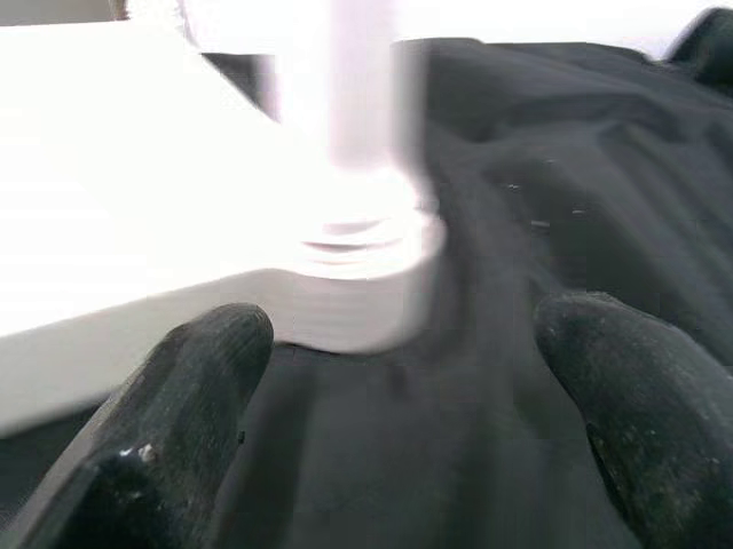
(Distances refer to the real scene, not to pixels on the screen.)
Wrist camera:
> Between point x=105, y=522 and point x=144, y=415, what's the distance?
12 millimetres
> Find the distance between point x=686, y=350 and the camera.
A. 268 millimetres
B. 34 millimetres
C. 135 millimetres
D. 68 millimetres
D
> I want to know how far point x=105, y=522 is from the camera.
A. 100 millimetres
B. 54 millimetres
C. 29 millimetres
B
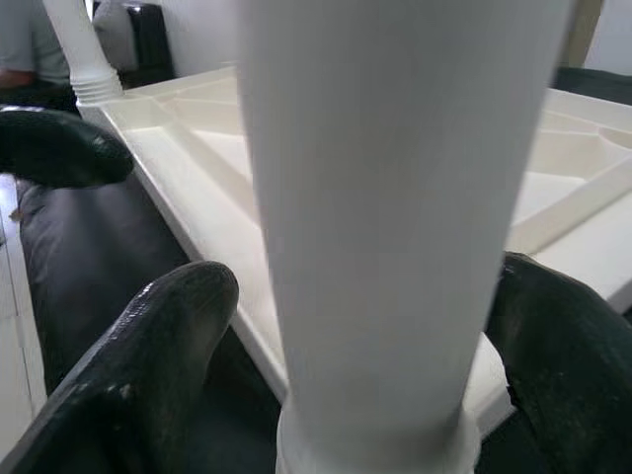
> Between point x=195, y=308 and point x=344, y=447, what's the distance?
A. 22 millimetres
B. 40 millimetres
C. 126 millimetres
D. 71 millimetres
B
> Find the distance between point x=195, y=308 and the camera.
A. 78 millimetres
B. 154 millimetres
A
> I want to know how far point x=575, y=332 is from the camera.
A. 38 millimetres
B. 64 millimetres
B
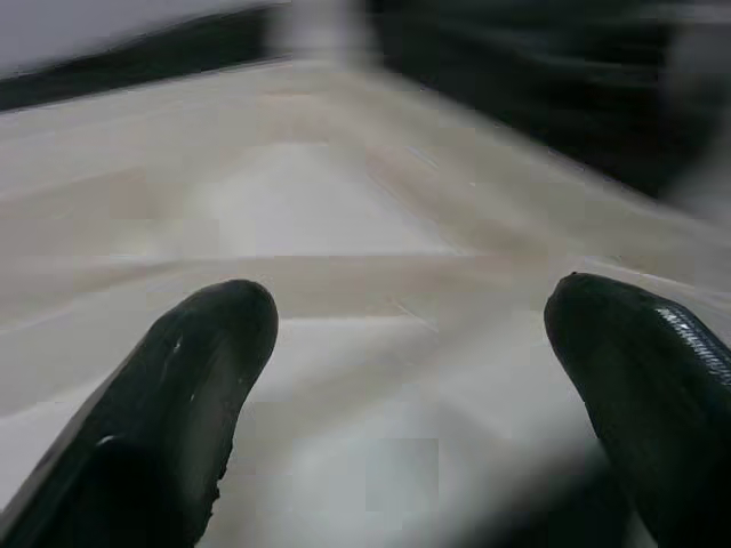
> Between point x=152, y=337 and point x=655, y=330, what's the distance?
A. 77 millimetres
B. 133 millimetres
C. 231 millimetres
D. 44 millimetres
A
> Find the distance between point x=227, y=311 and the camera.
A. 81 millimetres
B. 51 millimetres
A
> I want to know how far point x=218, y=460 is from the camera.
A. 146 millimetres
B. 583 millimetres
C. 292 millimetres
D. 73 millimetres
D
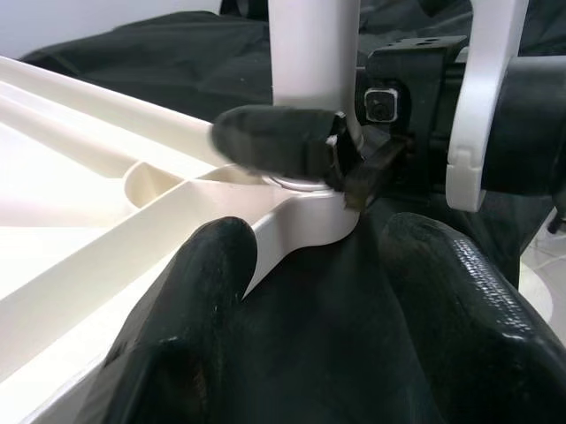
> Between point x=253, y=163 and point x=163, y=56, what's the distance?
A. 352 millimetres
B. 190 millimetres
A
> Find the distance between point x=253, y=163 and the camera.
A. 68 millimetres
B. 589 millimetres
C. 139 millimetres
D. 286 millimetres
C
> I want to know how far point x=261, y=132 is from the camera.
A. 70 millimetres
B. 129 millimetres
B
